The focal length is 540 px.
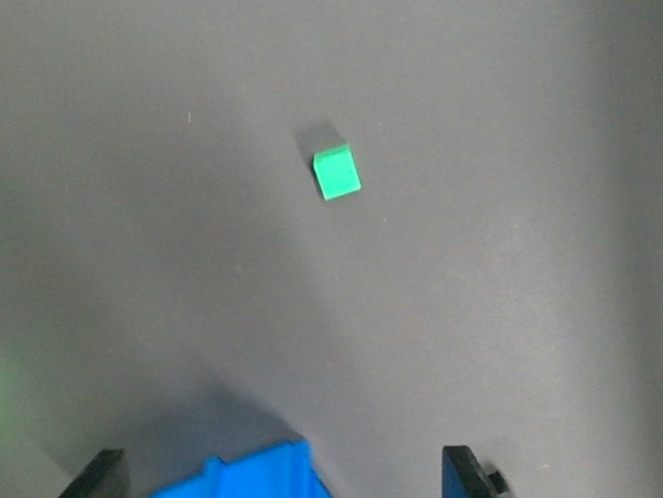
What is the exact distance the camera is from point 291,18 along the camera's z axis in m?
0.47

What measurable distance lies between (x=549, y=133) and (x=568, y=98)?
3.4 centimetres

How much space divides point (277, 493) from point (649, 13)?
0.59 m

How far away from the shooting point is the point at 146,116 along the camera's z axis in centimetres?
49.9

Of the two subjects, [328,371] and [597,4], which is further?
[328,371]

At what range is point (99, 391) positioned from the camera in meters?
0.63

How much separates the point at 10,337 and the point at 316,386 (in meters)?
0.36

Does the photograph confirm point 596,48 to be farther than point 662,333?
No

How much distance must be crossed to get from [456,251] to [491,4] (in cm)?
23.1

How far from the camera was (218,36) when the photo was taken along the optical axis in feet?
1.55

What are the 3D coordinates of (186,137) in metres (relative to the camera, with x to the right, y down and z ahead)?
(-0.137, -0.105, 0.508)

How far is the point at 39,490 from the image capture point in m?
0.69

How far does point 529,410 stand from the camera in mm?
653

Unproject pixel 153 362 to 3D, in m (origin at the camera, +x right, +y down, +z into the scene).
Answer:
(-0.208, 0.132, 0.611)

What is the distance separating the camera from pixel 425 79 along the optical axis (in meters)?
0.49

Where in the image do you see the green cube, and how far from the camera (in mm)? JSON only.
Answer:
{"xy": [335, 174], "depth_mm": 504}

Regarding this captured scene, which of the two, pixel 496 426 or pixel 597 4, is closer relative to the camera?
pixel 597 4

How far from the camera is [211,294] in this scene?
57.7 cm
